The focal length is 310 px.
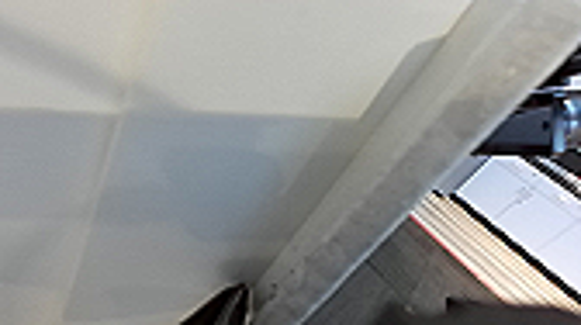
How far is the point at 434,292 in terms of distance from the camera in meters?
1.89

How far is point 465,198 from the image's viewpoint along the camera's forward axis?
3.24 meters

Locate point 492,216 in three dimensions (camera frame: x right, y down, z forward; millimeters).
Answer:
(2036, 444, 3045)

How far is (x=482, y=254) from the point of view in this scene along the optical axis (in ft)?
8.41

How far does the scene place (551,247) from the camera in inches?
104.90

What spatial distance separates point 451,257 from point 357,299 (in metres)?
1.14

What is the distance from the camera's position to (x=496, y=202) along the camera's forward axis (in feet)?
10.02

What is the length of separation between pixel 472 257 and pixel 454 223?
443 millimetres

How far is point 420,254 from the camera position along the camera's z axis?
7.101 ft

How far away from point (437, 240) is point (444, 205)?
0.75 m

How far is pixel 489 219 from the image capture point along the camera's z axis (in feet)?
10.03

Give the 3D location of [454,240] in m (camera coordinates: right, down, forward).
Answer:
(1.394, 0.574, 2.561)

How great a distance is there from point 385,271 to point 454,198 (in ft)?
6.27

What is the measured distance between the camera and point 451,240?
2.53 m

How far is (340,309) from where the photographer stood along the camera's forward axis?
1.48 meters

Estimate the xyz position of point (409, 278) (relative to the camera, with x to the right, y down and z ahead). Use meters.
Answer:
(0.755, 0.657, 1.893)
